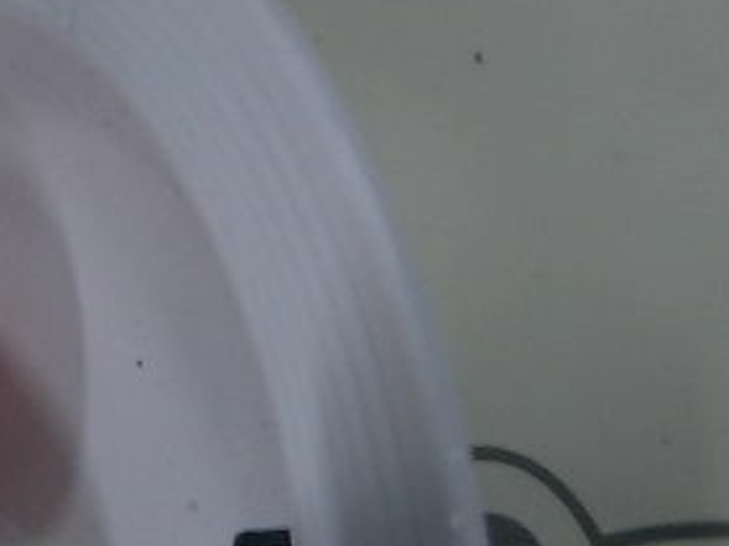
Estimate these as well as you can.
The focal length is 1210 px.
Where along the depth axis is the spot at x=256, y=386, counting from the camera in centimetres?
The depth is 16.2cm.
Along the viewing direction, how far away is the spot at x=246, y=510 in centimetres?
I'd estimate 17.0cm.
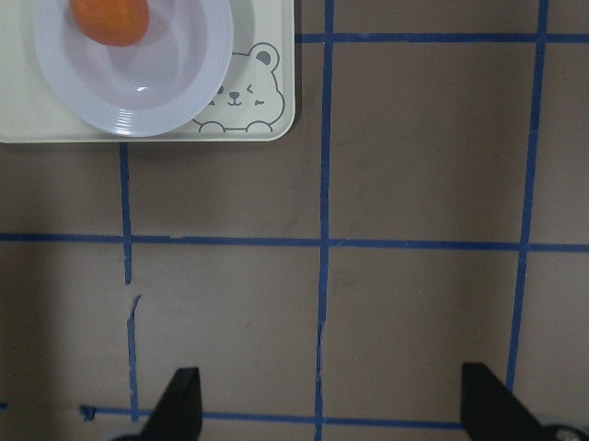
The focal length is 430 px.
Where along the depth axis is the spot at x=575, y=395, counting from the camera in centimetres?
The depth is 53.6cm.
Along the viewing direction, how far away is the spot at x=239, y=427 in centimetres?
I'd estimate 56.3cm.
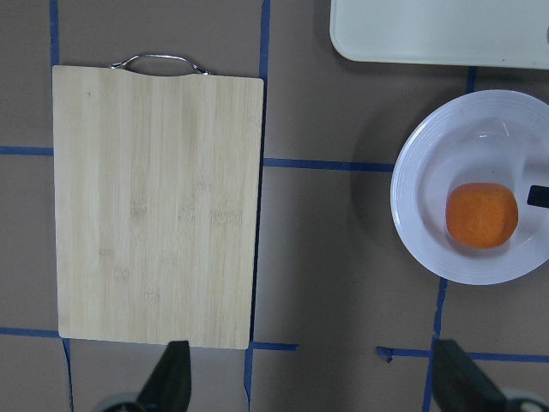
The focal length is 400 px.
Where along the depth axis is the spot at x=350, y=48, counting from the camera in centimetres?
The depth is 45.1cm.
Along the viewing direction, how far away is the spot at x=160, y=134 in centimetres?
I'd estimate 46.0cm.
